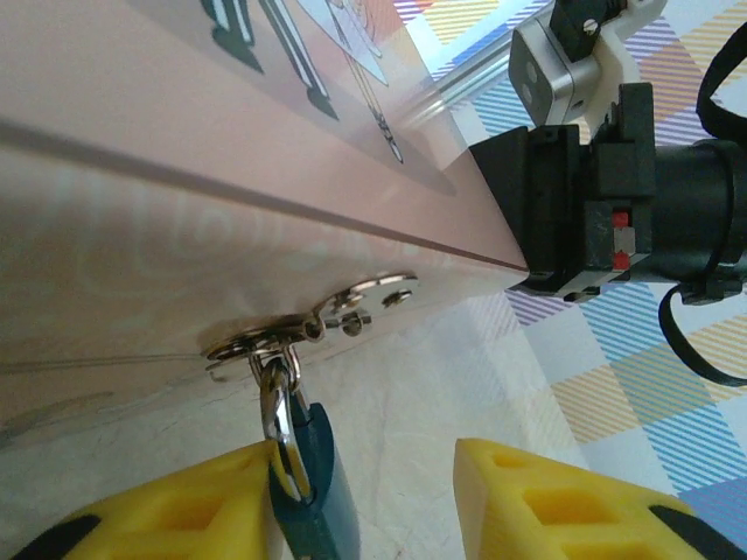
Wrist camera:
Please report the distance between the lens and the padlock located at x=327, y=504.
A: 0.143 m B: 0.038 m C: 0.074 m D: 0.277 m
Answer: C
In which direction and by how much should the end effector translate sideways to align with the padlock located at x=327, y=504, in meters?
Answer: left: 0.007 m
